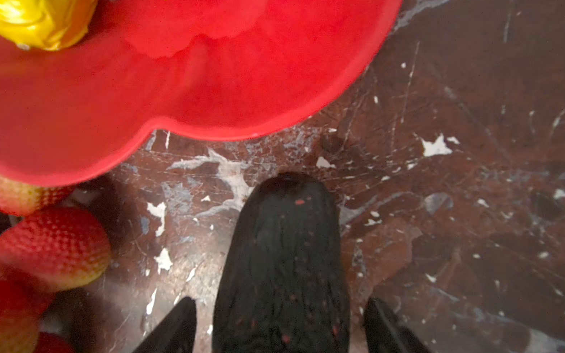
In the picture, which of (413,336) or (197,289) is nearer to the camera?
(413,336)

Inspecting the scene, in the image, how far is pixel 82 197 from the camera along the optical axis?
13.3 centimetres

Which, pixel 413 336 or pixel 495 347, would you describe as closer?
pixel 413 336

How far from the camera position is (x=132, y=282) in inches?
5.13

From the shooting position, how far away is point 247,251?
7.9 centimetres

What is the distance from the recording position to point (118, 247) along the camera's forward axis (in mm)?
131

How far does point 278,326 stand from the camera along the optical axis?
0.071 meters

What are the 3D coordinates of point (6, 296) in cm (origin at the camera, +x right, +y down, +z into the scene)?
(-10.1, 4.1, 8.8)

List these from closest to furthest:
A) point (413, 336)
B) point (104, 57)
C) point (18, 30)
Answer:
1. point (413, 336)
2. point (18, 30)
3. point (104, 57)

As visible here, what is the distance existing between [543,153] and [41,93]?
0.213m

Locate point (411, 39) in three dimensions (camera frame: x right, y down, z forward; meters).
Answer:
(0.059, -0.059, 0.111)

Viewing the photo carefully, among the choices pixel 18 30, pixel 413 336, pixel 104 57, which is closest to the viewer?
pixel 413 336

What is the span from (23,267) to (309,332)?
11.3 cm

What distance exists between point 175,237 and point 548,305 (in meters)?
0.171

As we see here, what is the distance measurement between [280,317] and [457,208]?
9.1cm

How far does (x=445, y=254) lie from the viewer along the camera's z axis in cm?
11.1

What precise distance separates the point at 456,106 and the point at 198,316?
0.155 meters

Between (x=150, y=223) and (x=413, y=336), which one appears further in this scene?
(x=150, y=223)

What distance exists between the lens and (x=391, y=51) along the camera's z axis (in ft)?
0.367

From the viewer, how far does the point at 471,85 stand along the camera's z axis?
0.108 meters

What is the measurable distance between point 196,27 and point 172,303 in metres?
0.134

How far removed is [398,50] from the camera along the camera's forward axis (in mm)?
112

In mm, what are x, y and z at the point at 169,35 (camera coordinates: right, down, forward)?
(-58, -68, 123)
